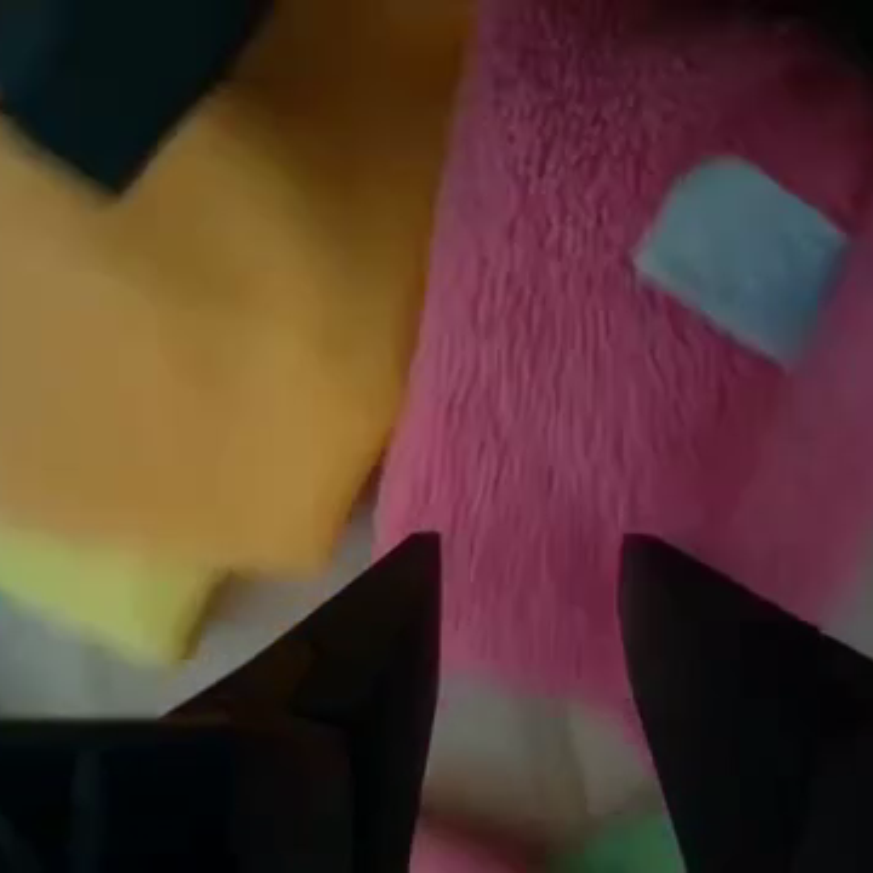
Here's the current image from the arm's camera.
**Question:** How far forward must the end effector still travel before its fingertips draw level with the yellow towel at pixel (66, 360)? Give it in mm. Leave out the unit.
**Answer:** 46

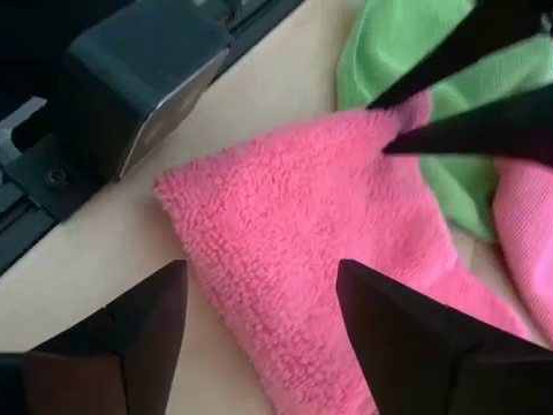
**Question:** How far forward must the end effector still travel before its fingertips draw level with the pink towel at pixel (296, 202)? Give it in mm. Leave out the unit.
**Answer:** 48

